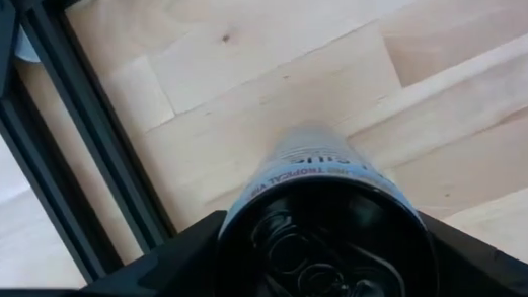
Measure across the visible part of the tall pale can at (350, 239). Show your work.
Real size ≈ 5.2 cm
Opposite edges: (218, 239), (430, 239)
Size in pixels = 430 - 218 = 212 px
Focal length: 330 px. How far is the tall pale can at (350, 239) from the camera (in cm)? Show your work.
Depth = focal length × real size / size in pixels = 330 × 5.2 / 212 = 8.1 cm
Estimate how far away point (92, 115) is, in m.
0.227
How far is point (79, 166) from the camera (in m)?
0.249
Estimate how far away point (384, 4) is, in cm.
20.7
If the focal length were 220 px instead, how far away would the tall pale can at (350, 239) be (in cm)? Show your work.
Depth = focal length × real size / size in pixels = 220 × 5.2 / 212 = 5.4 cm
